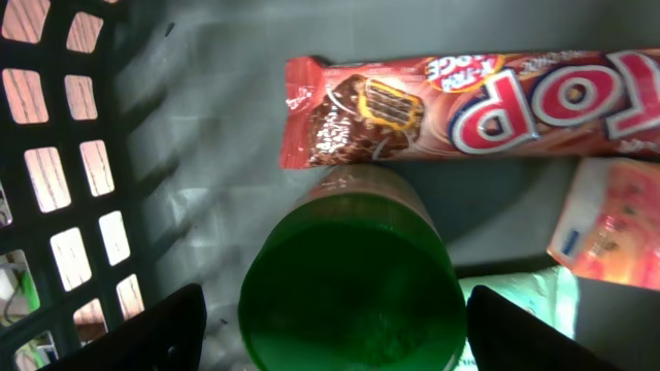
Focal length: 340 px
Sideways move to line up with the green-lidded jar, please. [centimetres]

0.6 to the right

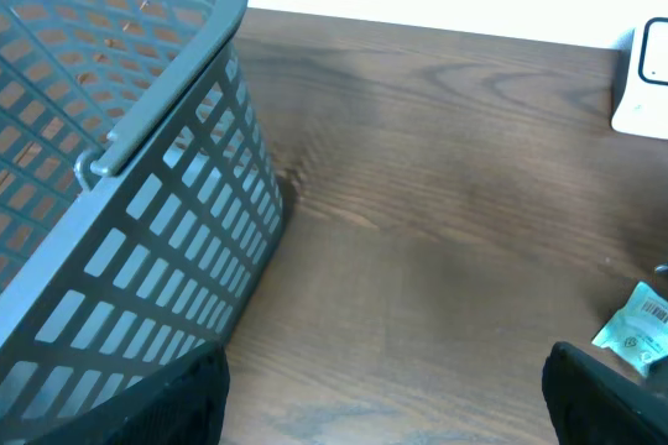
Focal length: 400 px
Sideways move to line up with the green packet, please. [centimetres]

23.2 to the right

